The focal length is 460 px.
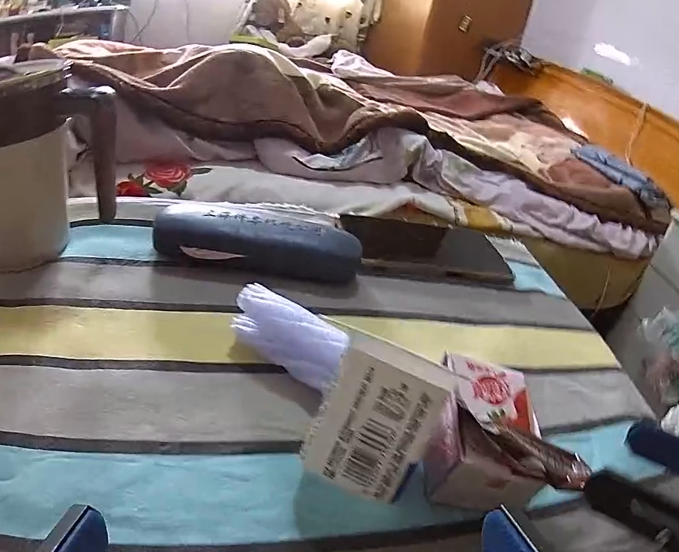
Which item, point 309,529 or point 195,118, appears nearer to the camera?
point 309,529

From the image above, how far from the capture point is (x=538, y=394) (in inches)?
10.97

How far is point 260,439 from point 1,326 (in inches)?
6.55

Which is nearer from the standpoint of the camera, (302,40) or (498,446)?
(498,446)

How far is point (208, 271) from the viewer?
303 mm

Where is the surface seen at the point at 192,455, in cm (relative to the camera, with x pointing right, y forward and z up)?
(-6.4, 18.2, -7.7)

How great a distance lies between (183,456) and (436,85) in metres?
1.798

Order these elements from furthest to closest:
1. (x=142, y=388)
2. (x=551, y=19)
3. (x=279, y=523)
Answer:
(x=551, y=19), (x=142, y=388), (x=279, y=523)

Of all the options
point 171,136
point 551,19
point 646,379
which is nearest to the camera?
point 171,136

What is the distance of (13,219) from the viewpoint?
243mm

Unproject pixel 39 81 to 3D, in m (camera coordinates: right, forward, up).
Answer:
(-0.168, 0.213, 0.126)

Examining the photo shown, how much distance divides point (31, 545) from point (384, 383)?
15.1cm

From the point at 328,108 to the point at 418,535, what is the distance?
0.892 m

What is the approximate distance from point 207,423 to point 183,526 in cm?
5.5

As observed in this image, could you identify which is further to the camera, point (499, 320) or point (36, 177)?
point (499, 320)

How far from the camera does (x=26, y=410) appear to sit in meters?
0.174

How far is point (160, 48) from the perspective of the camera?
2329mm

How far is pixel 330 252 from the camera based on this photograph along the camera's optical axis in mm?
316

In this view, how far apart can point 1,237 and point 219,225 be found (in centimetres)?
15.1

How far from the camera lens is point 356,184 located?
83.3 cm

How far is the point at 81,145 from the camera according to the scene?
0.627 m

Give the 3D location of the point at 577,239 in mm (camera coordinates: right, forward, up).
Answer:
(543, 961, 107)

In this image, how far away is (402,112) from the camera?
850 millimetres
